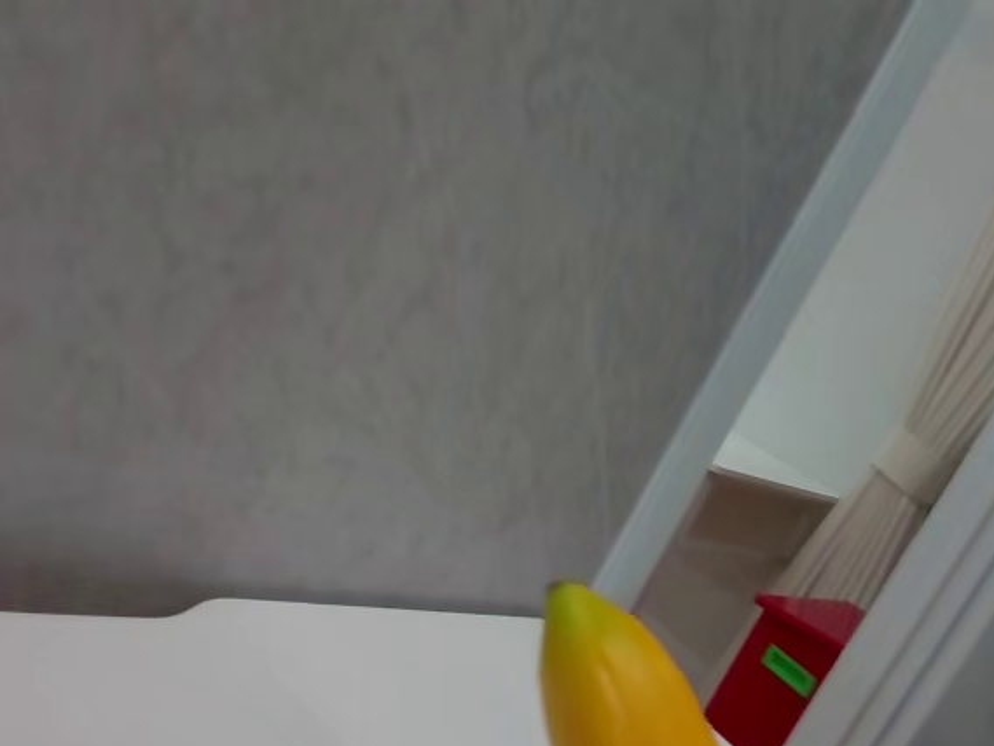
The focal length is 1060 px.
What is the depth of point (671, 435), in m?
0.85
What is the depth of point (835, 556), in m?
1.93
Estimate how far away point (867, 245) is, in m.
1.94
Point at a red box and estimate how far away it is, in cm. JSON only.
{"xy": [783, 673], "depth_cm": 162.8}
